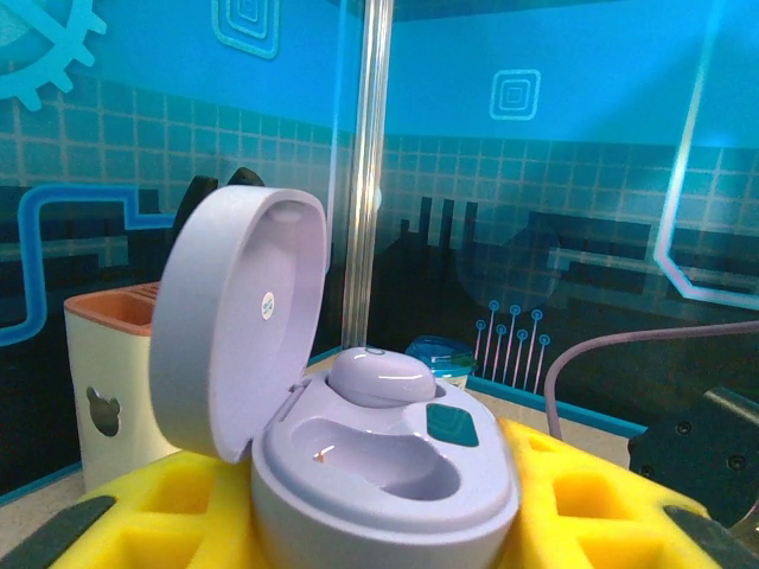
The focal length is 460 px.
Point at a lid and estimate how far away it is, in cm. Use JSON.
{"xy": [235, 332], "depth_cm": 7.2}
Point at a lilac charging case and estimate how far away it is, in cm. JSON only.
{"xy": [359, 486], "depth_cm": 5.6}
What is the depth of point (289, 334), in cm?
9.7
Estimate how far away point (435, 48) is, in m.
0.783
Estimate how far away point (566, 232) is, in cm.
72.1
